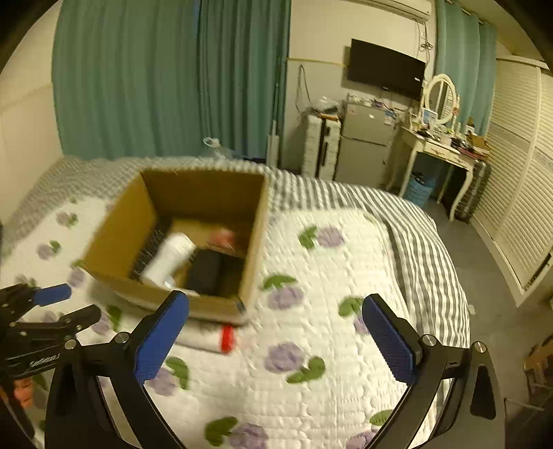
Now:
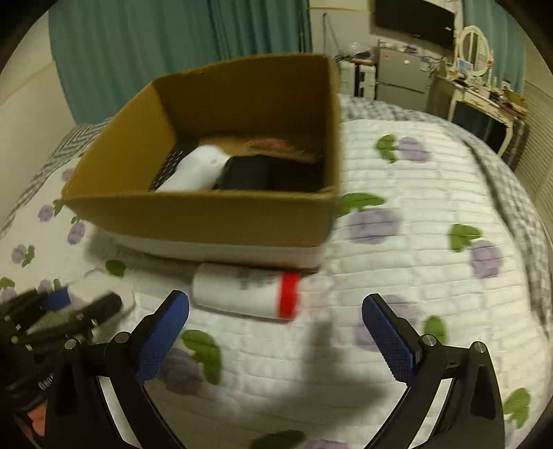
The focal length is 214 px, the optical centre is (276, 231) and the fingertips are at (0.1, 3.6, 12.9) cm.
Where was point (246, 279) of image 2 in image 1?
[203, 328]
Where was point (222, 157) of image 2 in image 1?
[190, 245]
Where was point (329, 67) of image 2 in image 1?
[263, 185]
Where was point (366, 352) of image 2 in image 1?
[272, 373]
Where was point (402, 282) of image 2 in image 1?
[298, 334]
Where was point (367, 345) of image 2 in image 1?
[273, 369]
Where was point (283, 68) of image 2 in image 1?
[236, 181]
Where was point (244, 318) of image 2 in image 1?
[202, 350]
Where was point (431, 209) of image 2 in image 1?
[333, 285]
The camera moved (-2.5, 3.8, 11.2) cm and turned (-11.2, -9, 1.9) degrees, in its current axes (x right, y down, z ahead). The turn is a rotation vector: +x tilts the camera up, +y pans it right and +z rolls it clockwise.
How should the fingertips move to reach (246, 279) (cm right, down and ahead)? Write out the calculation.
In image 1: (203, 328)
Lens distortion: too large to triangulate
Estimated depth ~ 14.2 cm
Right of the camera = (x - centre x) * depth / focal length = (246 - 276) * 14.2 / 214 = -2.0 cm
Down from the camera = (y - centre y) * depth / focal length = (279 - 231) * 14.2 / 214 = 3.2 cm
Offset = (right, down, depth) - fingertips = (-2.0, 3.2, 14.2) - (0.1, 3.6, 12.9) = (-2.1, -0.4, 1.3) cm
Between the fingers? maybe
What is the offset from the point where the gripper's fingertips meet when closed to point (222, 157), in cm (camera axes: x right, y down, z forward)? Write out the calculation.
In image 1: (190, 245)
Lens distortion: too large to triangulate
Estimated depth ~ 20.0 cm
Right of the camera ~ -5.3 cm
Down from the camera ~ -7.5 cm
Offset = (right, down, depth) - fingertips = (-5.3, -7.5, 20.0) - (0.1, 3.6, 12.9) = (-5.4, -11.1, 7.1) cm
Between the fingers? no
